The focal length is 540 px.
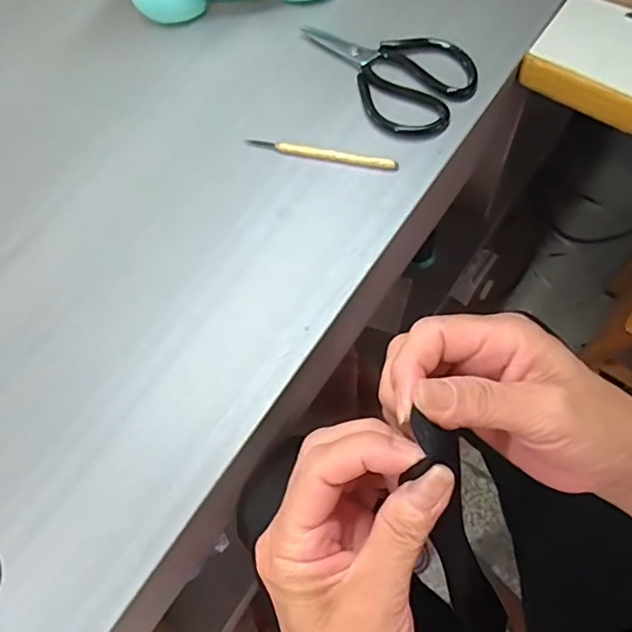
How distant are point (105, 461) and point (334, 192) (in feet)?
0.976

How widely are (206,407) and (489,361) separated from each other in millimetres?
262

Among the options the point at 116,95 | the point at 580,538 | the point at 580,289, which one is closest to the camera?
the point at 580,538

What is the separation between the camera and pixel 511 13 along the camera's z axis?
528 millimetres

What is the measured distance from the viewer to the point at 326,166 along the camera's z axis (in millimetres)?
499

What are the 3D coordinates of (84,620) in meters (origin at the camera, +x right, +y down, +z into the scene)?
(-0.167, 0.220, 0.395)

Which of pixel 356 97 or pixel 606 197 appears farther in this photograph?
pixel 606 197

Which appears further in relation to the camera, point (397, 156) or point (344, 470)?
point (397, 156)

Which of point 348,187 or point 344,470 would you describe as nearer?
point 344,470

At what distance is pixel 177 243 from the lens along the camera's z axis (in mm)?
490

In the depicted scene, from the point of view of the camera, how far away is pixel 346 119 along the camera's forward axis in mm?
517

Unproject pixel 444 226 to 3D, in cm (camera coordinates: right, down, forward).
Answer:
(23.3, -16.2, 98.1)

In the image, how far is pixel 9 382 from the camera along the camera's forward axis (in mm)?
460

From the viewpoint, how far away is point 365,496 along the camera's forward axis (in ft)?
0.877

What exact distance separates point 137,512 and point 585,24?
582 mm

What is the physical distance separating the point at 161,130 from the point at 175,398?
26.3cm

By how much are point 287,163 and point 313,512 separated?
0.361 meters

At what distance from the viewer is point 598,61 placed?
49.3 cm

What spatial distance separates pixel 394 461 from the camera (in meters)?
0.214

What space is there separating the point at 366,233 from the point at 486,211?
57.8cm

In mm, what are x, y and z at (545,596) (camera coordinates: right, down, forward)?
(199, 244, 471)

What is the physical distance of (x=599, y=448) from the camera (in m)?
0.236

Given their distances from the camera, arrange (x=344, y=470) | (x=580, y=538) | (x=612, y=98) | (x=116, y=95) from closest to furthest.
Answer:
(x=344, y=470) < (x=580, y=538) < (x=612, y=98) < (x=116, y=95)
